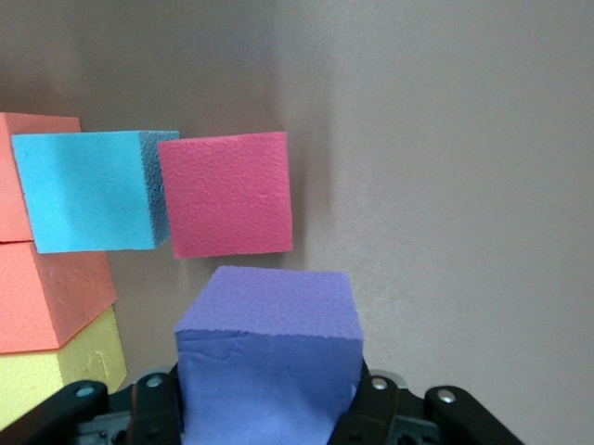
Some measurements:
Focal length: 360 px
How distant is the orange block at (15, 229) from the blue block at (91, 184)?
Straight-line distance, the blue block at (91, 184) to the orange block at (15, 229): 4.7 cm.
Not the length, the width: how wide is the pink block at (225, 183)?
The pink block at (225, 183) measures 5.9 cm across.
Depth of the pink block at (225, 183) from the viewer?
The image puts the pink block at (225, 183) at a depth of 17.1 cm.
